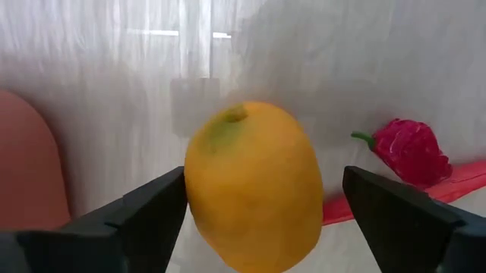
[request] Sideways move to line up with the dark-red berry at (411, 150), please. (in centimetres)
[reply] Should be 6.2 centimetres to the right.
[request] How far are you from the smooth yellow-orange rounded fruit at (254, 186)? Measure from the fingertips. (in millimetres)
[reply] My estimate: 28 millimetres.
